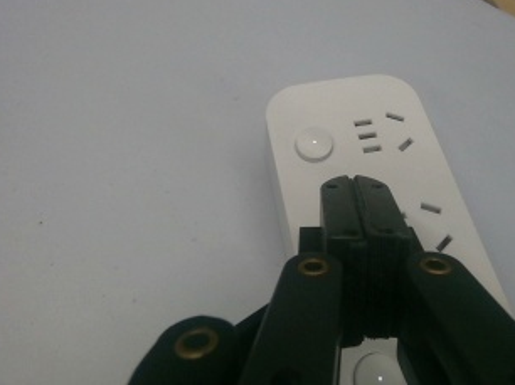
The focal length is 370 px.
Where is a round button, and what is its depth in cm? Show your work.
Position in the image: (313, 145)
Edge pixels: (295, 144), (332, 144)
Apparent span = 332 − 295 = 37 px
Actual span ≈ 1.4 cm
Depth = focal length × actual span / apparent span = 370 × 1.4 / 37 = 14.0 cm
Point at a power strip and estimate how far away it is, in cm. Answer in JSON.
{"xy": [350, 133], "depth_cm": 14.6}
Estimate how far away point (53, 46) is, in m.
0.193
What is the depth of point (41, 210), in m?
0.154
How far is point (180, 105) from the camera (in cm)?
18.2
